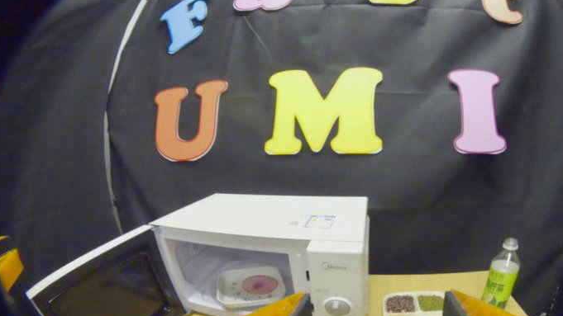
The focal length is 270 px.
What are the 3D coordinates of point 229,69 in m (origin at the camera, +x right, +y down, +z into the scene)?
(-0.201, -0.345, 0.866)

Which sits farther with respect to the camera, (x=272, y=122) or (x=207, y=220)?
(x=272, y=122)

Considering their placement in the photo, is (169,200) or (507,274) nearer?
(507,274)

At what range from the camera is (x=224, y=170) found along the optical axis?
0.871 metres

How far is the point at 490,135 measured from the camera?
1.982 ft

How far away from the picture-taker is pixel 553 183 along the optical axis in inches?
19.95

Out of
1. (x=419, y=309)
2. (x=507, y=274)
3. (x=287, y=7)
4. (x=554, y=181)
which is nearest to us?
(x=507, y=274)

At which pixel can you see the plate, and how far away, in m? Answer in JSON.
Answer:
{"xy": [252, 286], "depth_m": 0.526}

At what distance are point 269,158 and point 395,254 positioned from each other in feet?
1.708

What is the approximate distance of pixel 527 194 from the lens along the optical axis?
550 millimetres

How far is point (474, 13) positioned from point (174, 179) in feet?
4.069

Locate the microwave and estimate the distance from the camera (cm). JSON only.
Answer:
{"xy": [274, 238], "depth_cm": 39.8}

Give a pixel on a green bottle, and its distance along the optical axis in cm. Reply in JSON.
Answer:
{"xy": [501, 275], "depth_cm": 32.0}

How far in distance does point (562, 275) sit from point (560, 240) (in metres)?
0.201

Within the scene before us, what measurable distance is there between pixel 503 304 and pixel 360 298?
329 mm

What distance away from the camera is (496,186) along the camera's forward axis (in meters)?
0.594

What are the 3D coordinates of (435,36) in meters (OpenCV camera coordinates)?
(0.443, -0.475, 0.669)

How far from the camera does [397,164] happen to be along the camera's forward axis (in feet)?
2.331

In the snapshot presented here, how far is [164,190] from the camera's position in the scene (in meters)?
0.918

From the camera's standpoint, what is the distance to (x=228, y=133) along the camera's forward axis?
86.8 centimetres
